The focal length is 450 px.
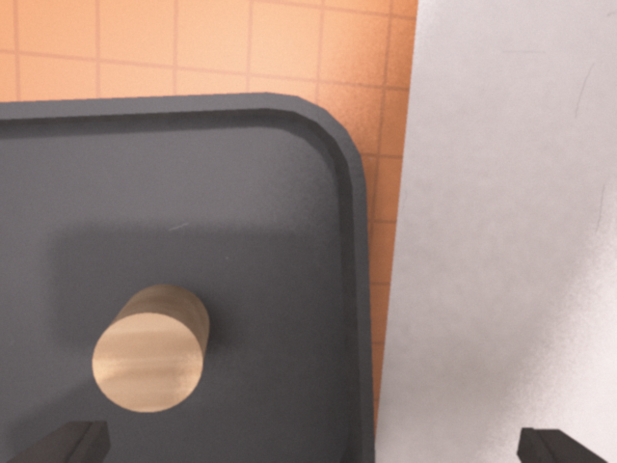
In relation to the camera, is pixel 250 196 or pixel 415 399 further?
pixel 415 399

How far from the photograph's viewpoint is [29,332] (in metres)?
0.159

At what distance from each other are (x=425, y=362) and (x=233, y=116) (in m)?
0.126

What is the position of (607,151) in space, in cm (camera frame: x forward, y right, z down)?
(18.4, 12.3, -3.3)

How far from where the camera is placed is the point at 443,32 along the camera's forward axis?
166mm

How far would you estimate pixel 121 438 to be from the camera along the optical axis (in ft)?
0.560

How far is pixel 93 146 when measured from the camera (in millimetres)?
152

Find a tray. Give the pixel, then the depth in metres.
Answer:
(207,231), 0.162 metres

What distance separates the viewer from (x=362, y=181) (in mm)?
145

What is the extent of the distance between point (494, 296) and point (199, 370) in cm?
12.3

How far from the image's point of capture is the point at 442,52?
16.8 cm

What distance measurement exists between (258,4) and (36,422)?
171mm

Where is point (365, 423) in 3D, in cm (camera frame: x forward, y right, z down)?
(16.0, 2.0, 6.9)

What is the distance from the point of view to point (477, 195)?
0.179 meters

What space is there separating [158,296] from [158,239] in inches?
0.87

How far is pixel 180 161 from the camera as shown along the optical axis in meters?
0.157

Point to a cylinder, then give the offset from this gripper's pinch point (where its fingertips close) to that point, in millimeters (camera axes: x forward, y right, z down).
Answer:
[153, 349], offset (52, -48, -2)

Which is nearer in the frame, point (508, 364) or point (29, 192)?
point (29, 192)
